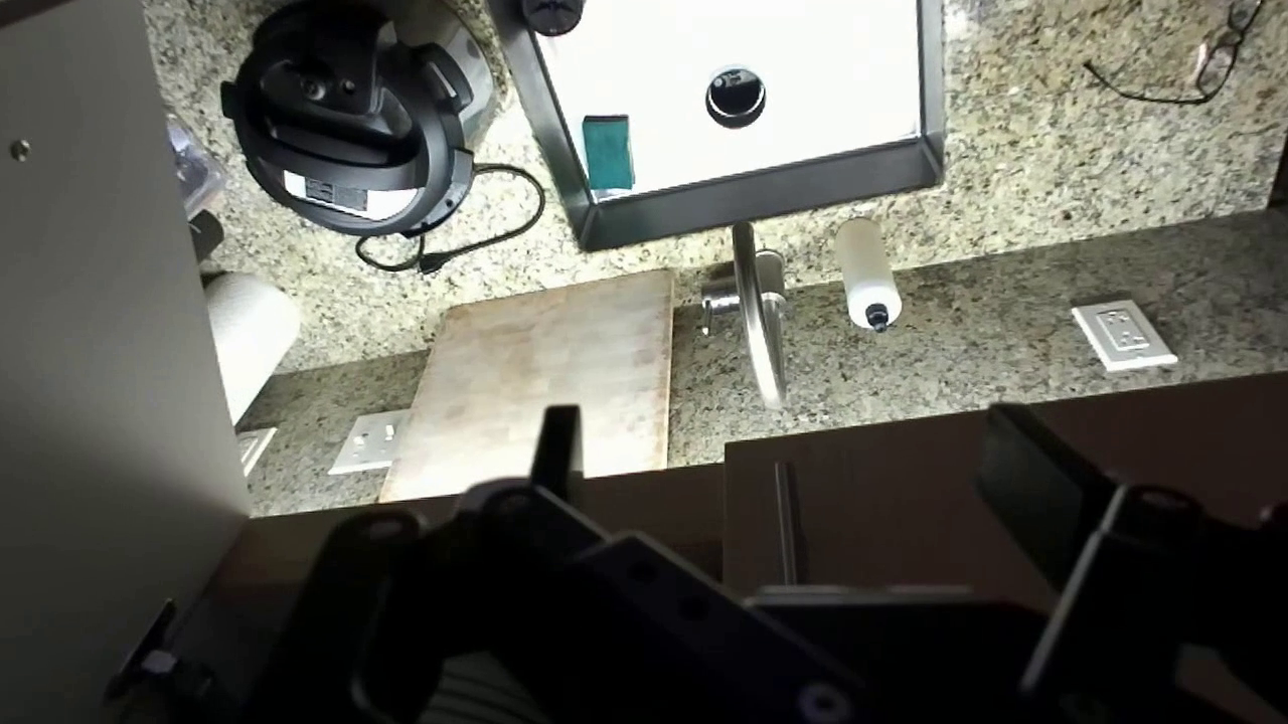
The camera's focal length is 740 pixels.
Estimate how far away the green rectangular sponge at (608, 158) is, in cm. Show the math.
Real size ≈ 11.4 cm
Endpoints: (604, 116), (611, 189)
Size in the image = √((611 − 604)² + (189 − 116)²) = 73 px
Depth = focal length × real size / size in the image = 740 × 11.4 / 73 = 115.6 cm
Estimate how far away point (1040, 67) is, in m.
0.881
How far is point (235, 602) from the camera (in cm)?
51.0
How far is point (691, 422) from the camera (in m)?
0.954
